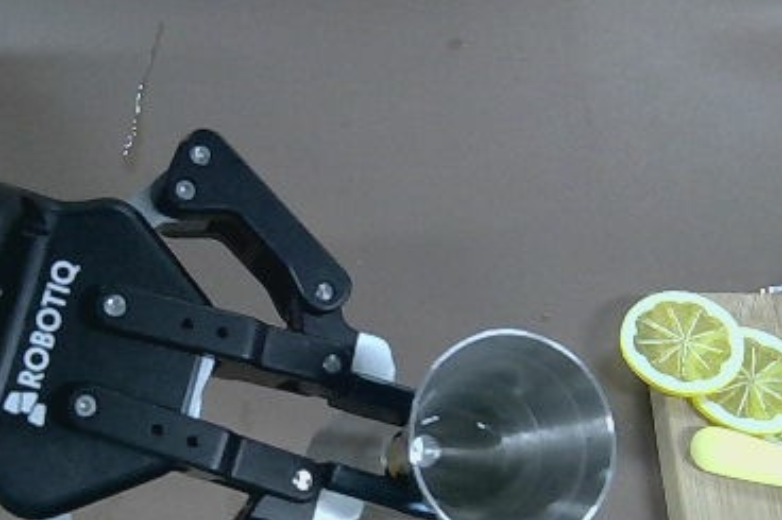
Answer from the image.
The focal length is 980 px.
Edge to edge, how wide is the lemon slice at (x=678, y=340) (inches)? 2.2 inches
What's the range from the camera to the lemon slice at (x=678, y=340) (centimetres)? 48.5 centimetres
